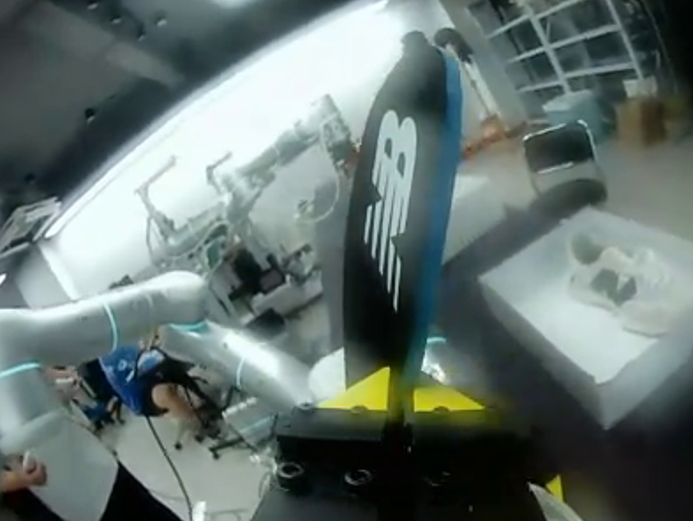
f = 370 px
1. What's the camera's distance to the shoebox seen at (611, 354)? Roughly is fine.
18 in.
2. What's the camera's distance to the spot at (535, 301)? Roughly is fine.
26 in.
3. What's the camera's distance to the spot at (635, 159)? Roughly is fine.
88 in.
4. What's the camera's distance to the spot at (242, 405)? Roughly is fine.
76 in.
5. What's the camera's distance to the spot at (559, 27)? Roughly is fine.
112 in.
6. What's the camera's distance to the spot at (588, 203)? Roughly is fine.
48 in.
